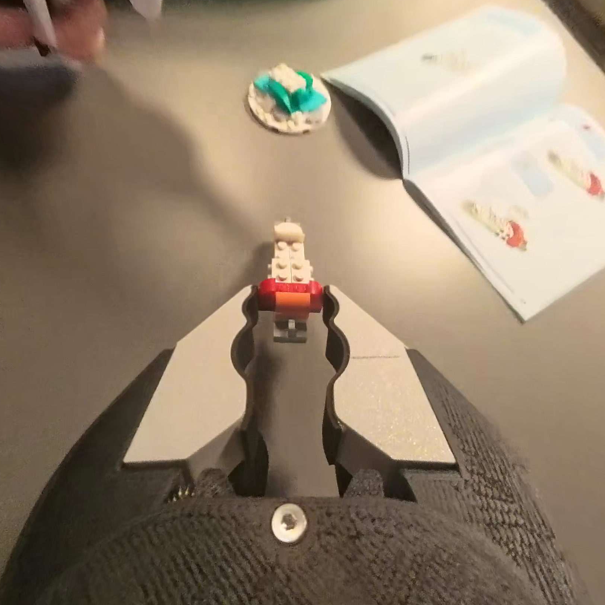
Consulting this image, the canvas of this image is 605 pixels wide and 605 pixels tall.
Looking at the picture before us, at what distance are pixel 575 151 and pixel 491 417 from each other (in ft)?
0.75

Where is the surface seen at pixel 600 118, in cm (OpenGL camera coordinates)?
(26.1, 16.2, -28.2)

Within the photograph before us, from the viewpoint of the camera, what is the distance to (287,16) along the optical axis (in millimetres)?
282

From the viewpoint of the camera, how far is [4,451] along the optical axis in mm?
133

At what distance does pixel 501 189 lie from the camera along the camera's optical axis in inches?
9.02

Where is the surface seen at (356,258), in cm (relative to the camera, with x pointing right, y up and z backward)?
(3.4, 2.8, -19.7)

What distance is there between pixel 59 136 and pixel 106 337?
0.15m

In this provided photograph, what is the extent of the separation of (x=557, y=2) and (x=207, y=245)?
46.6 centimetres

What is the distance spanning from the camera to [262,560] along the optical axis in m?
0.04

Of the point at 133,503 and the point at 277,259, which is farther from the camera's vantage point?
the point at 277,259

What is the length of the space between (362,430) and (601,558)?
0.19 metres

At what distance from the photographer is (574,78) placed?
0.980 ft

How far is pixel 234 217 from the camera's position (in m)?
0.20

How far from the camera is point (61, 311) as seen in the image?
160 mm

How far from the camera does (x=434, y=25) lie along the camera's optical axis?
11.97 inches

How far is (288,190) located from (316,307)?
106mm

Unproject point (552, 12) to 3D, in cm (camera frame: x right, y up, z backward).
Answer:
(26.0, 30.3, -33.8)

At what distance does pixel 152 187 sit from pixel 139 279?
6.7 centimetres

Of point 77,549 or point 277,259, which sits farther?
point 277,259

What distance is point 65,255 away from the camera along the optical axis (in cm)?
17.2
